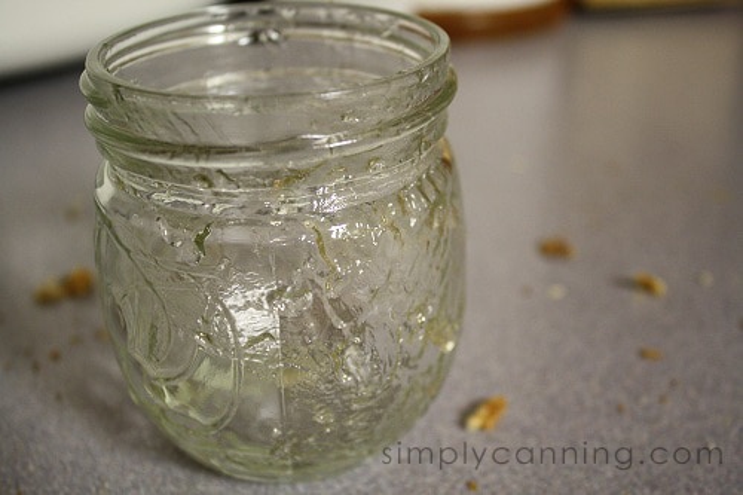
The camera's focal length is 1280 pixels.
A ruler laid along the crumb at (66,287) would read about 14 millimetres.
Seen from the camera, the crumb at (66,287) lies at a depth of 291 millimetres.
